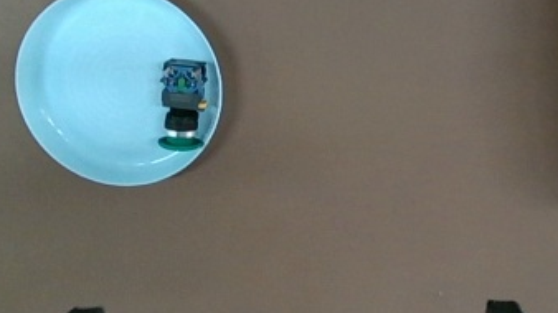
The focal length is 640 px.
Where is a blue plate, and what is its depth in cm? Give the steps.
Pixel: (94, 50)
Edge pixels: (15, 85), (222, 85)
Size in pixels = 222 − 15 = 207 px
Actual size ≈ 18.5 cm
Depth = focal length × actual size ÷ size in pixels = 640 × 18.5 ÷ 207 = 57.2 cm
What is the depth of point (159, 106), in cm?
58.7
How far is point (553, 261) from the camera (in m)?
0.62
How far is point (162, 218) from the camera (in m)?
0.61
